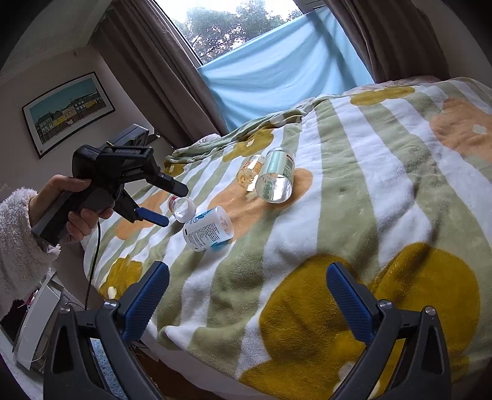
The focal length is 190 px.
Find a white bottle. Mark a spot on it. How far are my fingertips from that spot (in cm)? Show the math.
Where the fingertips would meet: pixel (248, 262), depth ~ 12.9 cm
White bottle: pixel (211, 228), depth ~ 30.6 cm
Ahead = object depth - fingertip depth = 30.6 - 12.9 = 17.7 cm
Right of the fingertips ~ -5.9 cm
Down from the fingertips ~ -0.7 cm
Distance = sqrt(ahead**2 + right**2 + down**2) = sqrt(17.7**2 + (-5.9)**2 + (-0.7)**2) = 18.7 cm
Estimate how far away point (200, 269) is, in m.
0.30
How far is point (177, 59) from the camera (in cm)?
92.2
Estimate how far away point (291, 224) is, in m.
0.26
